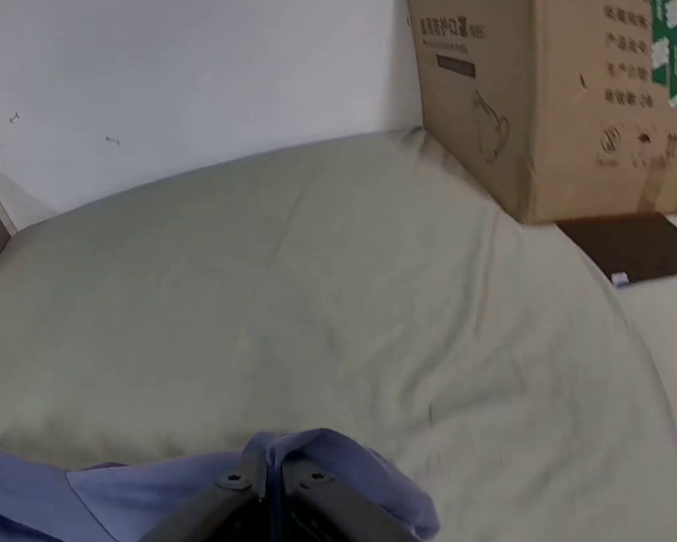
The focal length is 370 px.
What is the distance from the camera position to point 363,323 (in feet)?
1.364

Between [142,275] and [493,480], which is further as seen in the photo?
[142,275]

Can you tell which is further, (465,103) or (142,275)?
(465,103)

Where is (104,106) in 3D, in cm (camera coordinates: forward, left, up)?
(92.1, 71.5, 54.4)

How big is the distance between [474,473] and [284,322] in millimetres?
271

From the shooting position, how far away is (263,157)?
1.021 meters

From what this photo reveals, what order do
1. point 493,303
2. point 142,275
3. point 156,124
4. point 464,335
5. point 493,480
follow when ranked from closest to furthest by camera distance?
point 493,480 → point 464,335 → point 493,303 → point 142,275 → point 156,124

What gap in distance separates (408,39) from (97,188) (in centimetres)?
111.4

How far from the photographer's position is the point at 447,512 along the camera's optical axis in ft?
0.772

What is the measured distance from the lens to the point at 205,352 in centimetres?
40.5

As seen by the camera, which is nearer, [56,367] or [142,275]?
[56,367]

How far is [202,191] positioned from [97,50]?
606 millimetres

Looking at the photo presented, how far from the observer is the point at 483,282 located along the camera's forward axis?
447 mm

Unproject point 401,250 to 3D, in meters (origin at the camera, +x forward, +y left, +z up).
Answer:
(0.525, -0.091, 0.030)

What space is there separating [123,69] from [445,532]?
1.258 meters

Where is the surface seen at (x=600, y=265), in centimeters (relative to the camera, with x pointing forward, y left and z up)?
(44.4, -37.7, 1.5)

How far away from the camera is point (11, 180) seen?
1006 millimetres

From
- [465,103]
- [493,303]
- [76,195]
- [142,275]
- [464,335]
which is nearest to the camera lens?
[464,335]

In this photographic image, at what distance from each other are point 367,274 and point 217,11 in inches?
34.07

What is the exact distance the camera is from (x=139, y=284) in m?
0.552

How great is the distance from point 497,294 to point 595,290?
143 millimetres

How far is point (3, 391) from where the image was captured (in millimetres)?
370

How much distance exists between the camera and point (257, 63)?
0.907 m
